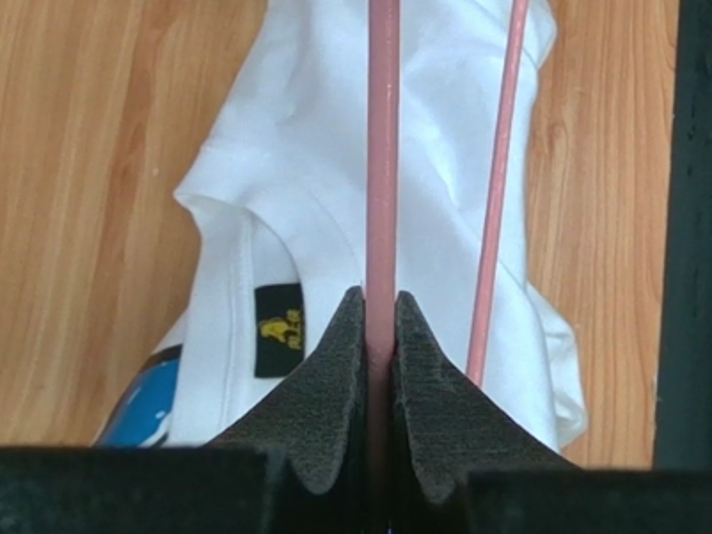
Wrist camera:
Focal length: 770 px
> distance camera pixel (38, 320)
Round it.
15 inches
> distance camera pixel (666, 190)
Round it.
14 inches
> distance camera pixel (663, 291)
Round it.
14 inches
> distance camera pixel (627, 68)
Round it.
15 inches
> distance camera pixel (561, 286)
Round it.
14 inches
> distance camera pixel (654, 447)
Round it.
14 inches
